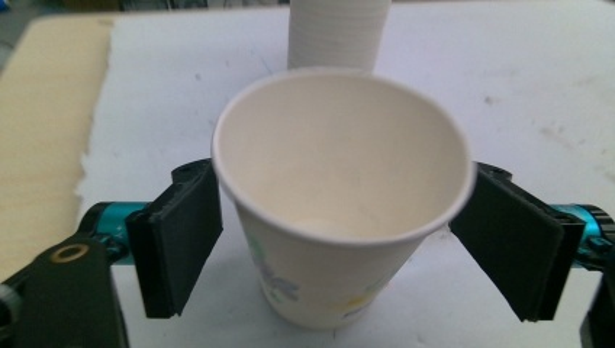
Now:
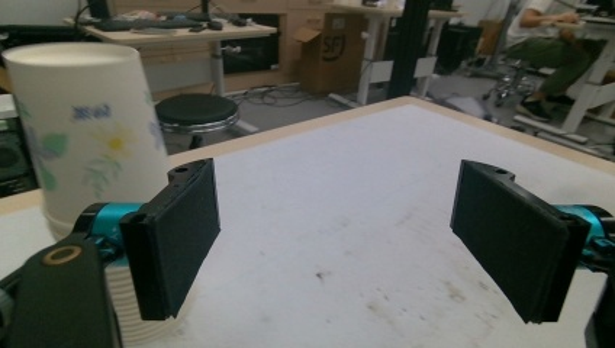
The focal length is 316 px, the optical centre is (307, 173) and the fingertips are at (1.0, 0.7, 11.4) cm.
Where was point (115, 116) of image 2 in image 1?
out of view
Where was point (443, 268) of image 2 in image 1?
out of view
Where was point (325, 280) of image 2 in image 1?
[494, 105]
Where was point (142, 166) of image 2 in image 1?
out of view
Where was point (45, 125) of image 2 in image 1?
out of view
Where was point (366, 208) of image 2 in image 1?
[537, 65]
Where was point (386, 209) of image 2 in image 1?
[560, 71]
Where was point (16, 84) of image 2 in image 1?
out of view
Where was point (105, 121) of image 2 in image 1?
out of view
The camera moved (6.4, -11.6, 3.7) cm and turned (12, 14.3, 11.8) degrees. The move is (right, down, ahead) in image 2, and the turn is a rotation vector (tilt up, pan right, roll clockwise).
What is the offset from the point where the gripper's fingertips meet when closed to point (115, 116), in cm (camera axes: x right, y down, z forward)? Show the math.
Match in image 1: out of view, so can't triangulate
Estimated depth ≈ 14.8 cm
Right of the camera = (x - centre x) * depth / focal length = (115 - 307) * 14.8 / 316 = -9.0 cm
Down from the camera = (y - centre y) * depth / focal length = (116 - 173) * 14.8 / 316 = -2.7 cm
Offset = (right, down, depth) - fingertips = (-9.0, -2.7, 14.8) - (1.0, 0.7, 11.4) = (-10.0, -3.4, 3.4) cm
Would closing now pinch that exact spot? no
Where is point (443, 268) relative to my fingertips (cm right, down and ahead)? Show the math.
Match in image 1: out of view, so can't triangulate
Estimated depth ≈ 29.1 cm
Right of the camera = (x - centre x) * depth / focal length = (443 - 307) * 29.1 / 316 = 12.5 cm
Down from the camera = (y - centre y) * depth / focal length = (268 - 173) * 29.1 / 316 = 8.7 cm
Offset = (right, down, depth) - fingertips = (12.5, 8.7, 29.1) - (1.0, 0.7, 11.4) = (11.5, 8.0, 17.7) cm
Would closing now pinch that exact spot? no
